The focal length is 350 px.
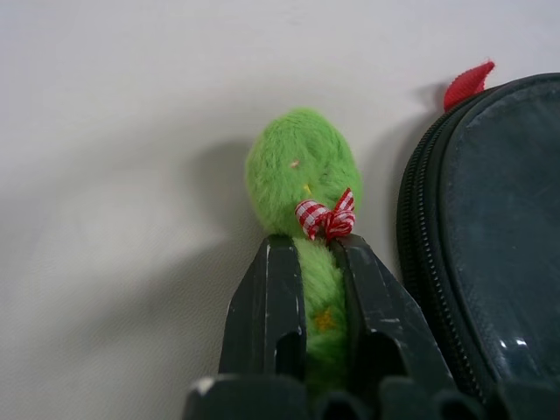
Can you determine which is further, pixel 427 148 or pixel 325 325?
pixel 427 148

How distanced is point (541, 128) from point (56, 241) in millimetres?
179

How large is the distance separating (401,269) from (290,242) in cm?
4.3

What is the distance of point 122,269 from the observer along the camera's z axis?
3.80 inches

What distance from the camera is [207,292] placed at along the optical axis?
97 mm

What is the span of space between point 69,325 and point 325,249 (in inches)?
2.68

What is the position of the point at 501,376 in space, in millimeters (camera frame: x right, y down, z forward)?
(54, 41, 85)

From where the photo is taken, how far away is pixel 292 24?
6.45 inches

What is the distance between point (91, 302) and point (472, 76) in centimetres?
17.0

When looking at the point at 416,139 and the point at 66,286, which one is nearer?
the point at 66,286

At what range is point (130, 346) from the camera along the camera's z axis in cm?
8.7

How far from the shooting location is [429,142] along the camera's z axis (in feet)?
0.424

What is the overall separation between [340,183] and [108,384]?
0.078m

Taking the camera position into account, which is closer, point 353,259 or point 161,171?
point 353,259

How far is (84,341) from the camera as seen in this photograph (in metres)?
0.086

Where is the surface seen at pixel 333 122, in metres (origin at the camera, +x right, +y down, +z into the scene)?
(0.020, -0.034, 0.134)

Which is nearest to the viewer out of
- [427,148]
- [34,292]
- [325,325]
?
[325,325]

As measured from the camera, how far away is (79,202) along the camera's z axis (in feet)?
0.342

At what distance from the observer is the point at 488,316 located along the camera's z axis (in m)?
0.095

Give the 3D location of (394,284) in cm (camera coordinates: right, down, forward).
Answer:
(2.4, 1.5, 7.3)

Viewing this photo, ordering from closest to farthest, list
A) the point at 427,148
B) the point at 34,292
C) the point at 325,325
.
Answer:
the point at 325,325, the point at 34,292, the point at 427,148

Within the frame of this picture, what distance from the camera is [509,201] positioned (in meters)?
0.119

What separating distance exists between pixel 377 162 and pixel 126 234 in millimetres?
88
